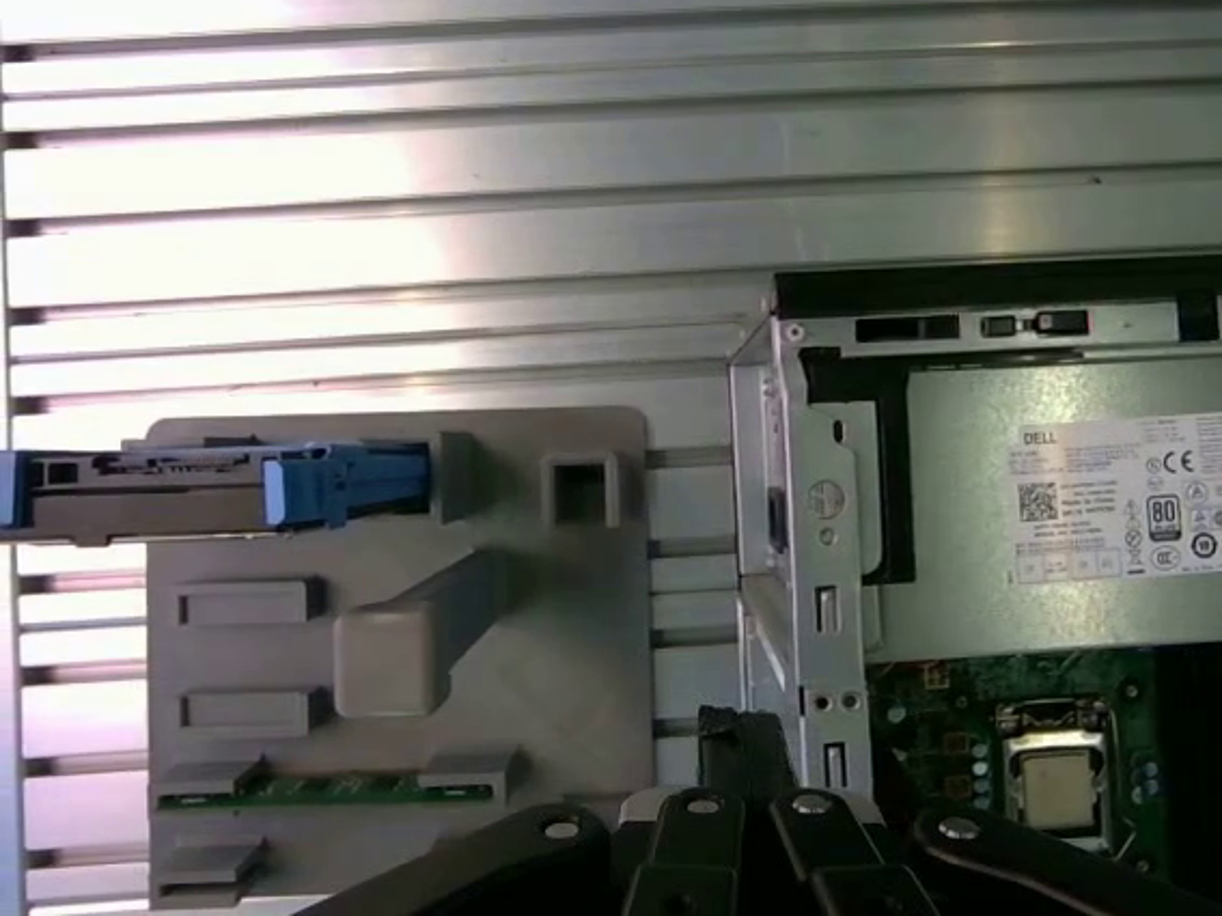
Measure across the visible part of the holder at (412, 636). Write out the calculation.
Physical size ≈ 21.8 cm
Edge pixels: (150, 660), (654, 645)
Size in pixels = sqrt((654 - 150)^2 + (660 - 645)^2) = 504 px
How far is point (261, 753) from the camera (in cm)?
36.4
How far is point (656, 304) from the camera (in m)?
0.384
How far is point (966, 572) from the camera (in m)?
0.223
